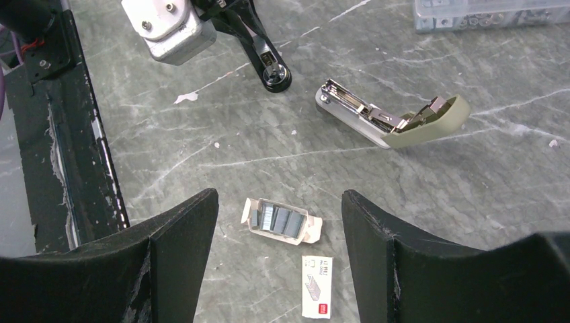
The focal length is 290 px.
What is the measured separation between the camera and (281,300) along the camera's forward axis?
0.293 meters

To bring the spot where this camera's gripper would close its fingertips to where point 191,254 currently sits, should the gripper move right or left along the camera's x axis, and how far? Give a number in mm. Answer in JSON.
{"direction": "left", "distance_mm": 32}

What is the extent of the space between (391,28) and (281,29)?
141mm

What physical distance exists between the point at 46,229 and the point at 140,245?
0.384 m

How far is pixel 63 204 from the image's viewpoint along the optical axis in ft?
1.186

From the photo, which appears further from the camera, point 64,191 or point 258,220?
point 64,191

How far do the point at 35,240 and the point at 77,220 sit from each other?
2.31 inches

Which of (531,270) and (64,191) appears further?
(64,191)

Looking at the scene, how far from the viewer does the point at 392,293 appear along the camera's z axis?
0.077 metres

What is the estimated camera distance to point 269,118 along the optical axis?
0.353m

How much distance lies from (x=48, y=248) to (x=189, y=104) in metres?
0.242

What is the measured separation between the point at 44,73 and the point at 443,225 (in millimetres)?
565

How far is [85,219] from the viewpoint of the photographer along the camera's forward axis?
0.353m

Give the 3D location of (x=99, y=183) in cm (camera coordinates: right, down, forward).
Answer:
(-24.0, 2.9, 36.5)

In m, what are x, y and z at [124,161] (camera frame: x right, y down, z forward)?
(-0.212, 0.001, 0.370)

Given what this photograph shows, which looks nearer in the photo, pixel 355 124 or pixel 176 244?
pixel 176 244

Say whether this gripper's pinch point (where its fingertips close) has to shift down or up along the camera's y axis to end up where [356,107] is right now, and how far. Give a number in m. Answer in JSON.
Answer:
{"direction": "up", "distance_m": 0.075}

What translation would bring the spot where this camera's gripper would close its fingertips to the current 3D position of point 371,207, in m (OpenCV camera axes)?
(0.037, 0.000, -0.036)

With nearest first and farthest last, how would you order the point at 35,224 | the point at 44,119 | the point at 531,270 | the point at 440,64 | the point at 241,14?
1. the point at 531,270
2. the point at 241,14
3. the point at 440,64
4. the point at 35,224
5. the point at 44,119

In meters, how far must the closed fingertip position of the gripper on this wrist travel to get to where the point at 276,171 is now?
0.184

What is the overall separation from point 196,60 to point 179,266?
353mm

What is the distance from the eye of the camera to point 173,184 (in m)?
0.350

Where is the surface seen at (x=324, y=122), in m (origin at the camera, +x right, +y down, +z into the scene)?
(0.040, -0.043, 0.339)

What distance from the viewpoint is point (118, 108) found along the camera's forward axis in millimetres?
395

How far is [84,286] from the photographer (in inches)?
2.16

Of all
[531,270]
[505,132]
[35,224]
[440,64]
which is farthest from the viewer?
[35,224]

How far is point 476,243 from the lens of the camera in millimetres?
279
